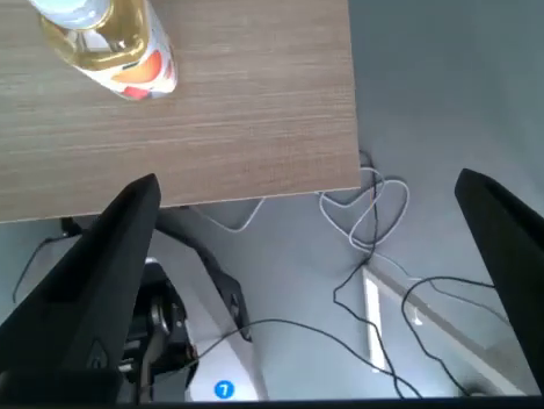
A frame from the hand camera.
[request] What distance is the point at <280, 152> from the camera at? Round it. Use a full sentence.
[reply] The point at <280, 152> appears at a camera distance of 39 centimeters.
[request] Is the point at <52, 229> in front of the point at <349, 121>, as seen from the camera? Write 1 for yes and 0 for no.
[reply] 0
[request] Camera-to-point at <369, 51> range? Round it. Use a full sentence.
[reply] The image puts the point at <369, 51> at a depth of 112 centimeters.
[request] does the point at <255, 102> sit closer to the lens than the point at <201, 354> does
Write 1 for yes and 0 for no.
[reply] 1
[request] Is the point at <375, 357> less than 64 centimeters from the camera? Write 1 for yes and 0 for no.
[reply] 0
